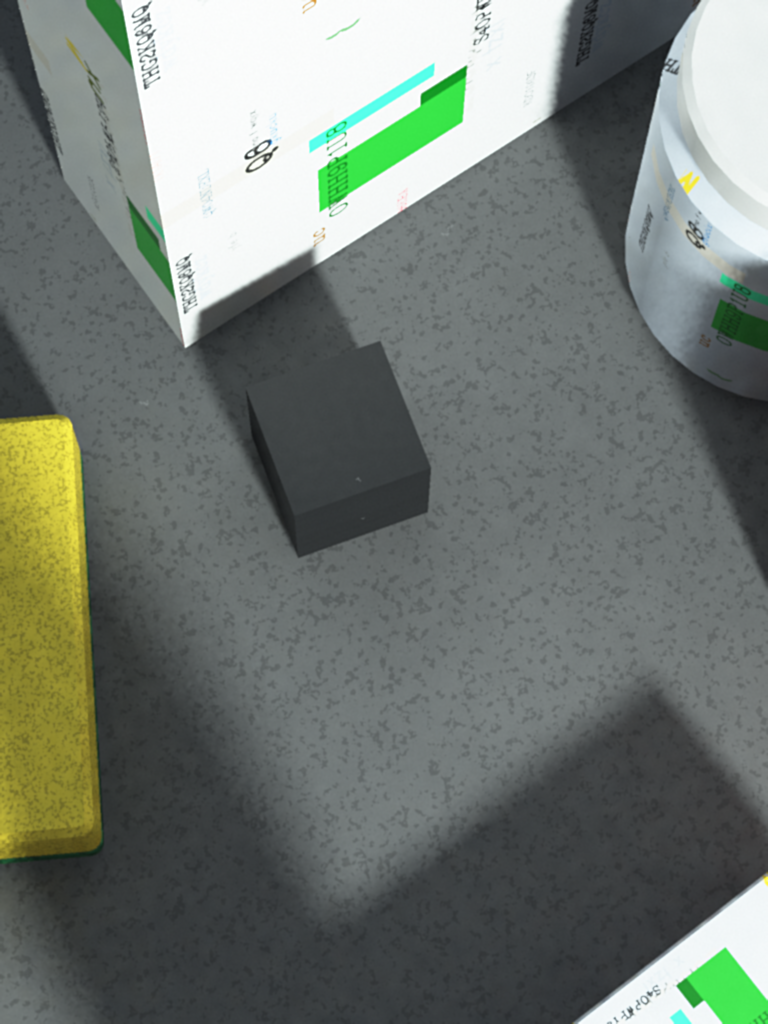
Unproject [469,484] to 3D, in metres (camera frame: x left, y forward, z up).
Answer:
(-0.022, 0.674, 0.007)

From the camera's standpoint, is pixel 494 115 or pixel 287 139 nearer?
pixel 287 139

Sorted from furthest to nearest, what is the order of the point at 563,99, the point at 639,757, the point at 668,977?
1. the point at 563,99
2. the point at 639,757
3. the point at 668,977

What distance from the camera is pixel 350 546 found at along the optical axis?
0.67 m

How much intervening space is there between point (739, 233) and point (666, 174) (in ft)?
0.09

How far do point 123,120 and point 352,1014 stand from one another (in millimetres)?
224

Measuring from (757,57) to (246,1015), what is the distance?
0.854 ft

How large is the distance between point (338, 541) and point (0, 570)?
8.9 cm

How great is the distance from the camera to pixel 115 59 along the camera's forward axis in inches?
21.47

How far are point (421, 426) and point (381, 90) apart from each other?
3.87 inches

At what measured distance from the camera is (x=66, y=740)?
62.2cm

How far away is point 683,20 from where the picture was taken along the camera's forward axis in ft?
2.32

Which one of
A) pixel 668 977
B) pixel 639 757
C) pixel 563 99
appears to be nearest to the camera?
pixel 668 977

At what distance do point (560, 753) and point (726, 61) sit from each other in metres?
0.18

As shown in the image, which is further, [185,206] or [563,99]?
[563,99]

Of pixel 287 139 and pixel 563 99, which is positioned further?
pixel 563 99

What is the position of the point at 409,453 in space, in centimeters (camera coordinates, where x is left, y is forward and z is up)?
(-0.6, 63.8, 1.4)

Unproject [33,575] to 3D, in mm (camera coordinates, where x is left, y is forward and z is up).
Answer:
(86, 635, -16)

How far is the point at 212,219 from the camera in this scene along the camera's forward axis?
0.62m

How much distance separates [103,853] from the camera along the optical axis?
0.64 meters

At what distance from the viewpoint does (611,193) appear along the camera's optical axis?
0.70m

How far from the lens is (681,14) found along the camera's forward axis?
702mm

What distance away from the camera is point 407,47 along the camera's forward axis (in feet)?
2.00
